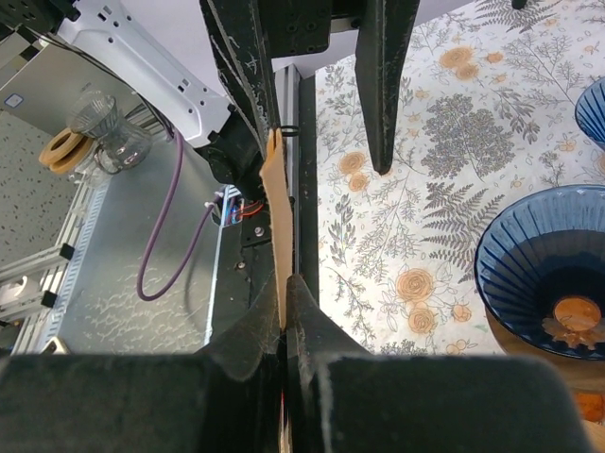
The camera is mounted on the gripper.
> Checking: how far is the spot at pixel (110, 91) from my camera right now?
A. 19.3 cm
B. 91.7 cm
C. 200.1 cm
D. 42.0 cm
B
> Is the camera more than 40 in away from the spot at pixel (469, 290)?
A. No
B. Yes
A
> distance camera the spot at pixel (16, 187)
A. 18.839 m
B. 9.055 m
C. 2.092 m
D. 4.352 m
C
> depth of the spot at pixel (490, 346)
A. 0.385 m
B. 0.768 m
A
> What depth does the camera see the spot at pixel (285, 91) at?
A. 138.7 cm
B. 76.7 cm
B
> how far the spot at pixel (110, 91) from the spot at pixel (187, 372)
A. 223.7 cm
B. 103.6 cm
B
